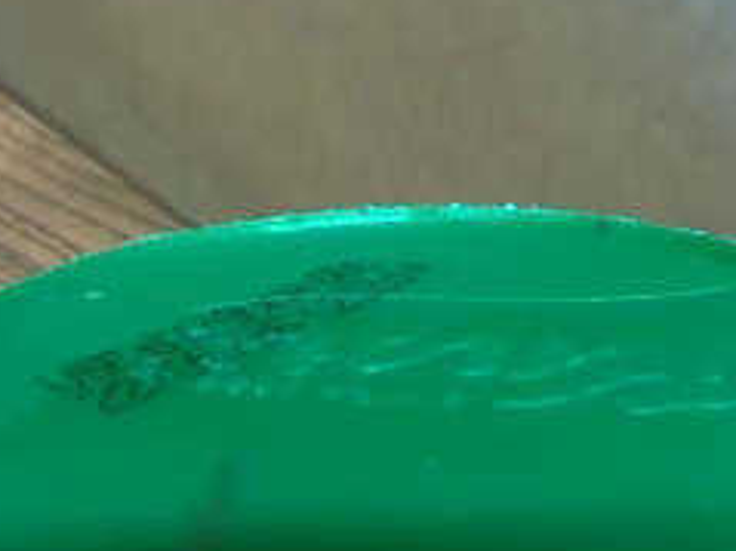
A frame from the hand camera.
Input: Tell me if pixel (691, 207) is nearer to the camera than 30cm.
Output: Yep.
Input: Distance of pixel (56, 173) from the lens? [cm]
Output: I'd say 31.1cm.
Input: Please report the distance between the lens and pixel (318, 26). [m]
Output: I'd say 0.248m.
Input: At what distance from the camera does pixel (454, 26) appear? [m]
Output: Roughly 0.219m from the viewpoint.
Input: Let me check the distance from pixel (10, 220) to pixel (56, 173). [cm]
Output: About 2.5cm, straight-line.
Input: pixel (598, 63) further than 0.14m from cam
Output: Yep.
